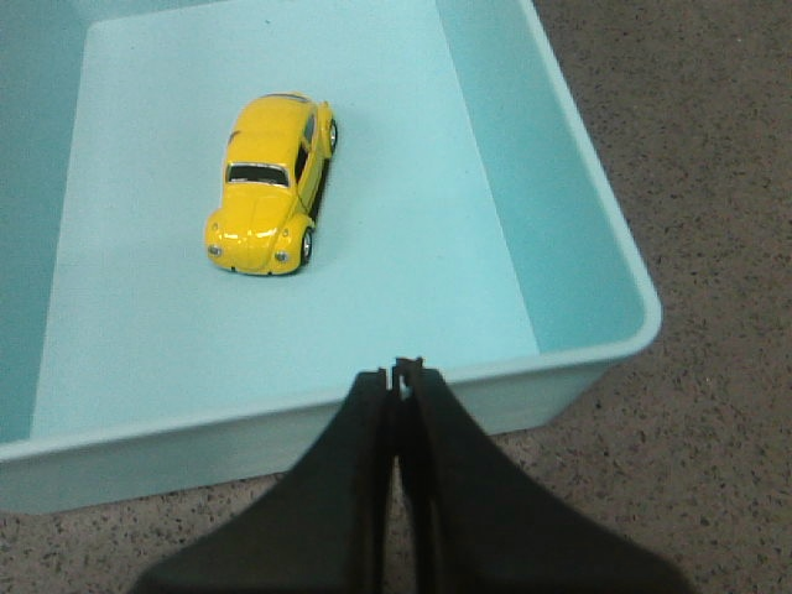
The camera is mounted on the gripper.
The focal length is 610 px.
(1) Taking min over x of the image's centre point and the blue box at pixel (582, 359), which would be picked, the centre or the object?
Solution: the centre
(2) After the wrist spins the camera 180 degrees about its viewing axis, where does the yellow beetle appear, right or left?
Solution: right
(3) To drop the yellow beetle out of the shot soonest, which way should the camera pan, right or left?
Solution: right
